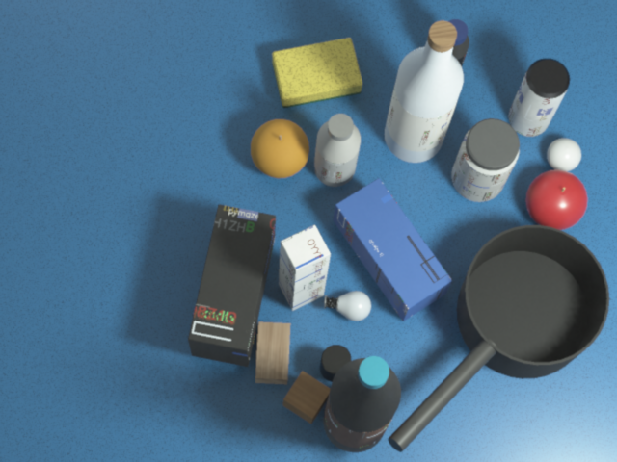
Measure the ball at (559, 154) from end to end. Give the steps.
True span: about 4.2 cm
Opposite edges: (547, 154), (580, 154)
Span in pixels = 580 - 547 = 33 px
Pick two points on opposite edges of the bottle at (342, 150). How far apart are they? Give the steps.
True span: about 5.0 cm
Opposite edges: (316, 147), (357, 153)
Span in pixels = sqrt((357 - 316)^2 + (153 - 147)^2) = 41 px
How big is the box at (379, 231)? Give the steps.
True span: about 16.2 cm
Opposite edges: (353, 193), (429, 303)
Span in pixels = sqrt((429 - 353)^2 + (303 - 193)^2) = 134 px
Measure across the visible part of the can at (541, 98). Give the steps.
True span: about 5.2 cm
Opposite edges: (519, 87), (557, 106)
Span in pixels = sqrt((557 - 519)^2 + (106 - 87)^2) = 42 px
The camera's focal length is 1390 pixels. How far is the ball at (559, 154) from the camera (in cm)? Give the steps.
Depth = focal length * true span / span in pixels = 1390 * 4.2 / 33 = 176.9 cm
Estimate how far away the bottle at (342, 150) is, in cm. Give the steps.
Depth = focal length * true span / span in pixels = 1390 * 5.0 / 41 = 169.5 cm
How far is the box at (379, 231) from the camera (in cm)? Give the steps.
Depth = focal length * true span / span in pixels = 1390 * 16.2 / 134 = 168.0 cm
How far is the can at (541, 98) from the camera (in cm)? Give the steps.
Depth = focal length * true span / span in pixels = 1390 * 5.2 / 42 = 172.1 cm
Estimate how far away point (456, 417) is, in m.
1.676
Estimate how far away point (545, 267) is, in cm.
173.2
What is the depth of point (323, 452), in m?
1.659
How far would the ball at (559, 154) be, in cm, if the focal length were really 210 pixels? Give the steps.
Depth = focal length * true span / span in pixels = 210 * 4.2 / 33 = 26.7 cm
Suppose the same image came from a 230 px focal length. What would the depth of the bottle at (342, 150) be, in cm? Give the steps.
Depth = focal length * true span / span in pixels = 230 * 5.0 / 41 = 28.0 cm
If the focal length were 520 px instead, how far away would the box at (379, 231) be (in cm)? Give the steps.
Depth = focal length * true span / span in pixels = 520 * 16.2 / 134 = 62.9 cm
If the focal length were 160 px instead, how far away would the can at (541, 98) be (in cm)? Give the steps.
Depth = focal length * true span / span in pixels = 160 * 5.2 / 42 = 19.8 cm
